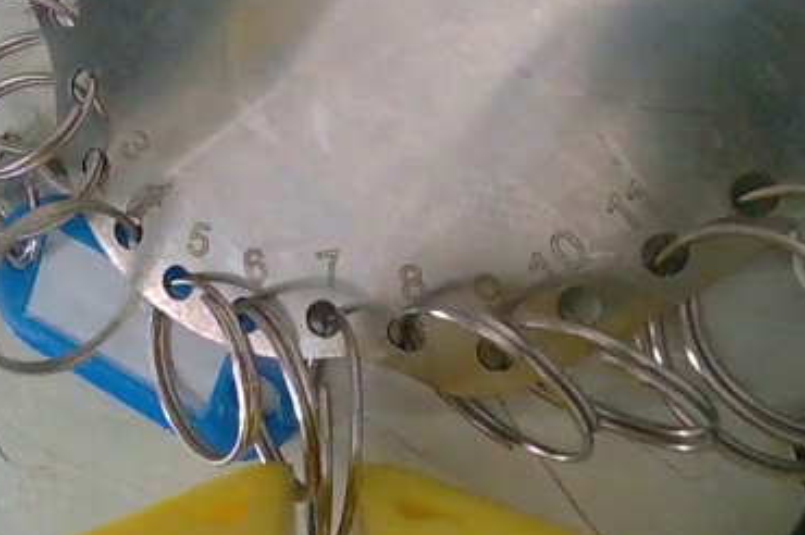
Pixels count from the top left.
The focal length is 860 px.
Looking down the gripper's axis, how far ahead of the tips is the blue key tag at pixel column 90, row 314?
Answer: Approx. 0.025 m.
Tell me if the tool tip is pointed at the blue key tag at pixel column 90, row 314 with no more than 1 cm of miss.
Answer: Nope.
